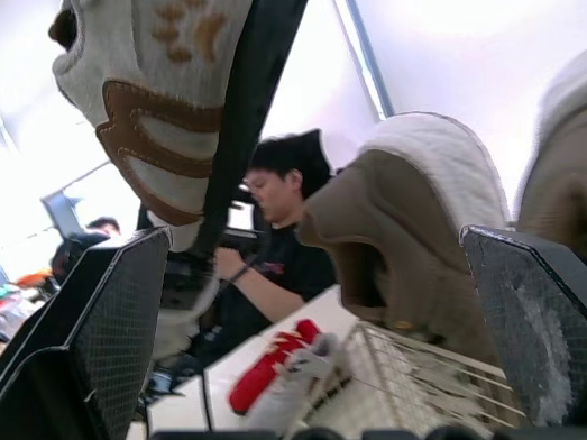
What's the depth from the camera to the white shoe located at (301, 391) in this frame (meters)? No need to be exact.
0.53 m.
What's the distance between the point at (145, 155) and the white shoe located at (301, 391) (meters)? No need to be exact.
0.46 m.
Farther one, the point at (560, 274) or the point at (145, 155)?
The point at (145, 155).
